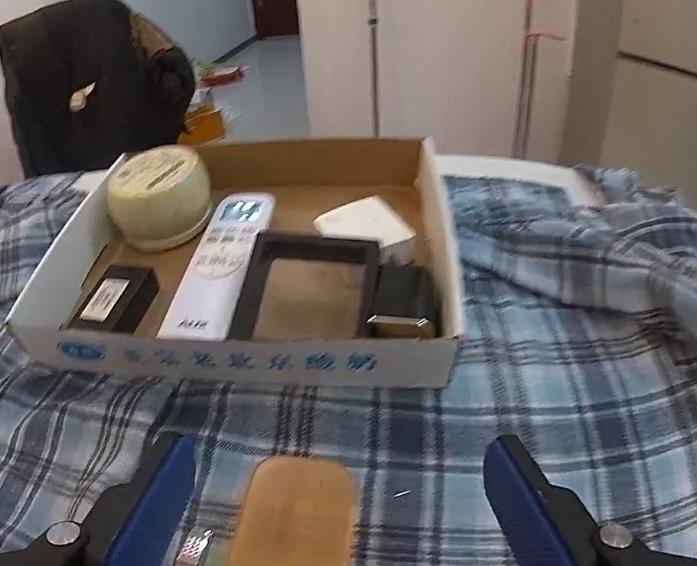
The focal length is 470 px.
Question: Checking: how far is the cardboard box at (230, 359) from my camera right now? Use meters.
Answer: 0.208 meters

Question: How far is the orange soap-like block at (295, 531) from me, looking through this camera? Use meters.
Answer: 0.150 meters

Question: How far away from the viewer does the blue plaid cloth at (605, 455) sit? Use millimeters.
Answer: 186 millimeters

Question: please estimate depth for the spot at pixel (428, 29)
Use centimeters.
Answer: 139.2 centimeters

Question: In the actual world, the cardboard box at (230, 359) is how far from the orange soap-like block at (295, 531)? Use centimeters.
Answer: 8.7 centimeters

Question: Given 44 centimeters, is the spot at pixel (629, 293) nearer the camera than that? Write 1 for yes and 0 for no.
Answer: 1

